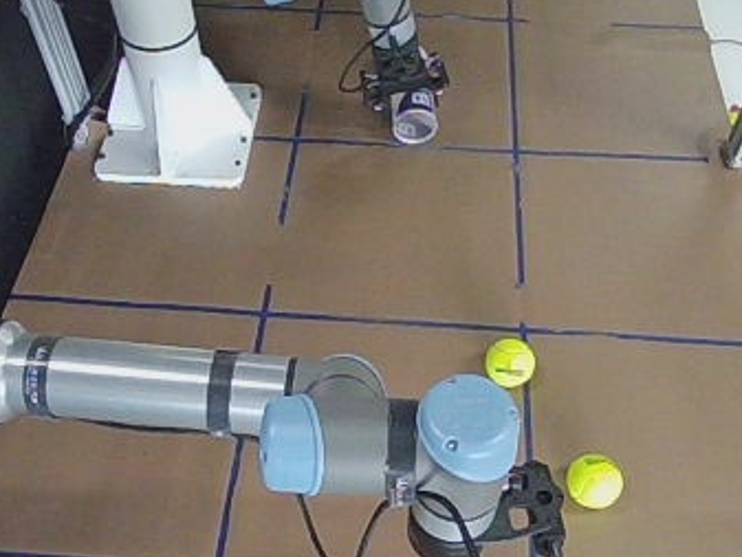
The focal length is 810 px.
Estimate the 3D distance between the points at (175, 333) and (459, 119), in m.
0.672
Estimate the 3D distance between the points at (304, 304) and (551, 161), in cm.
53.4
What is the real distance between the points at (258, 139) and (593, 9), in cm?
78.9
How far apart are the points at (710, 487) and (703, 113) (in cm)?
78.2
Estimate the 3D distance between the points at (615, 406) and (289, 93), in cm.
86.0
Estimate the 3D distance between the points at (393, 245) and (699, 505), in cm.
60.8
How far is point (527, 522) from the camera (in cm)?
70.4
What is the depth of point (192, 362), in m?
0.731
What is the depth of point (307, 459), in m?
0.600
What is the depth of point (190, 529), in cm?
105.6
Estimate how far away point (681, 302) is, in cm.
126.8
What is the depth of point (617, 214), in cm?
137.9
